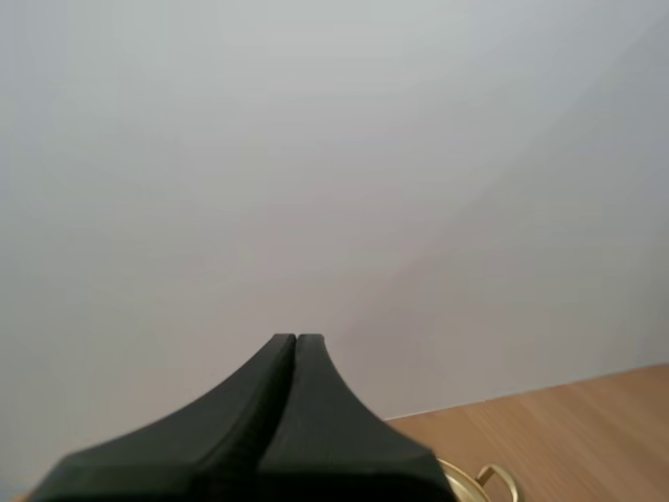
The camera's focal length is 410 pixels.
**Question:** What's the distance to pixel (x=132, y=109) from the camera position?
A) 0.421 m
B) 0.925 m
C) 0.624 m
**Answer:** A

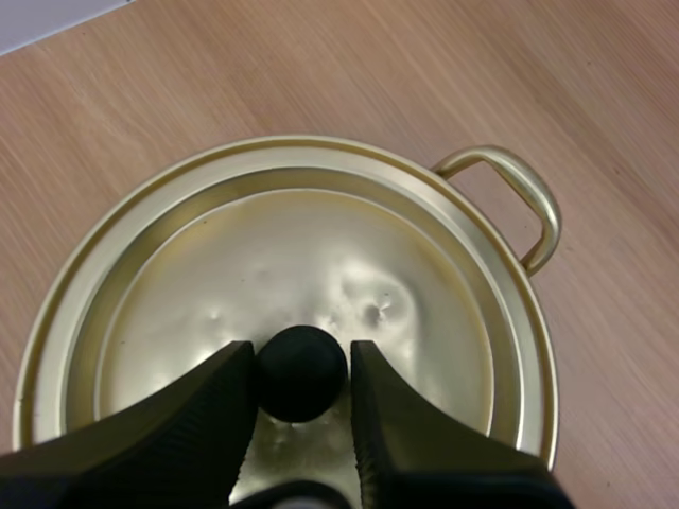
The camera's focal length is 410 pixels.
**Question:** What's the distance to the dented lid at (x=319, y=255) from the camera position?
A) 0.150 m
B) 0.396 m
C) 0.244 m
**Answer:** A

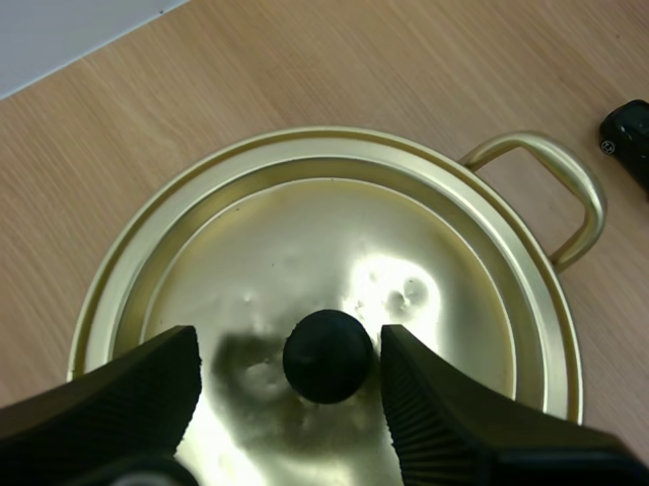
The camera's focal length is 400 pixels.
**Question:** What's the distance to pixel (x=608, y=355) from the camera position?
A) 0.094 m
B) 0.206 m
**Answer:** B

